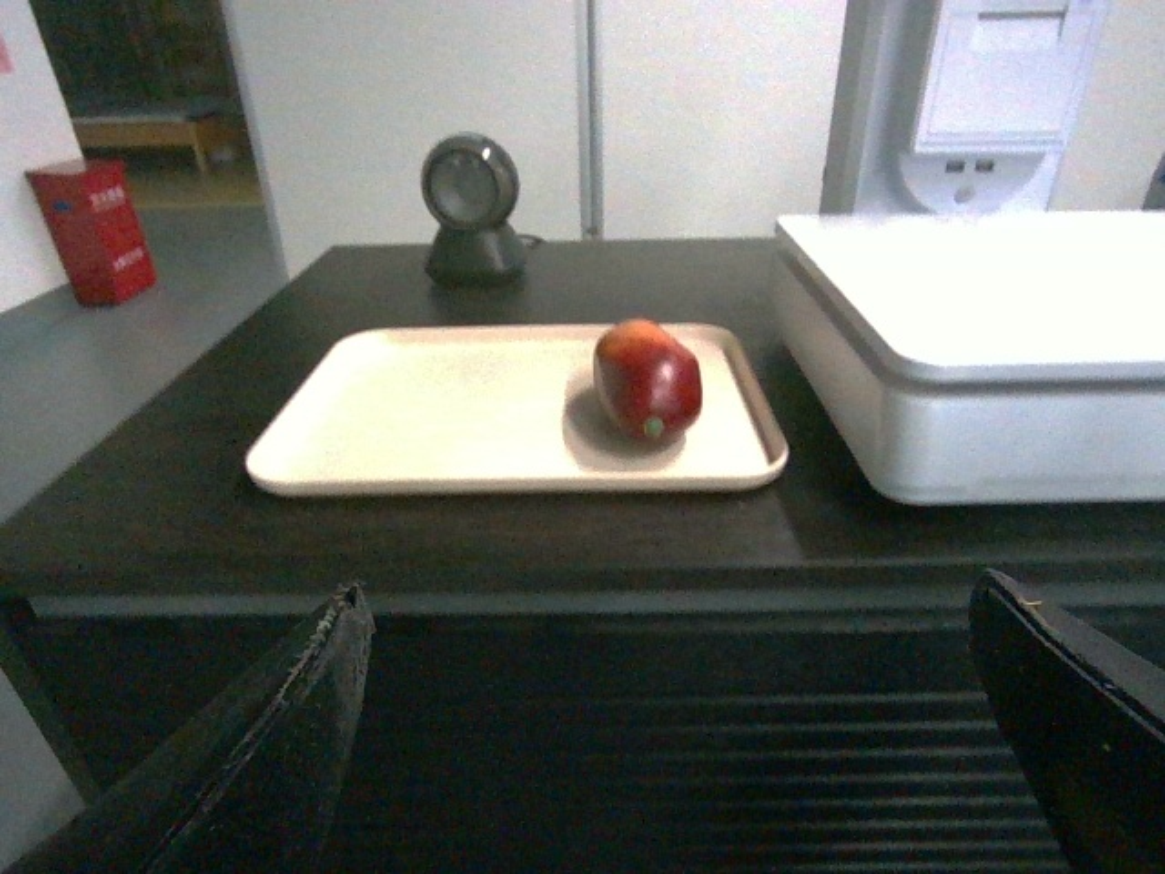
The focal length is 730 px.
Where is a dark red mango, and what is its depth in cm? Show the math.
Position in the image: (647, 379)
Edges: (594, 381), (701, 381)
Span in the image = 701 - 594 = 107 px
Physical span ≈ 6.2 cm
Depth = focal length × physical span / span in the image = 730 × 6.2 / 107 = 42.3 cm
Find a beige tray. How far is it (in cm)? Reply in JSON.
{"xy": [421, 410], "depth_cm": 47.8}
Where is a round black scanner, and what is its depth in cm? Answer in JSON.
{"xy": [476, 204], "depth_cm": 69.5}
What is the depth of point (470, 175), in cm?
68.3
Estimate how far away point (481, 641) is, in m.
0.354
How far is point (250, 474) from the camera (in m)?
0.418
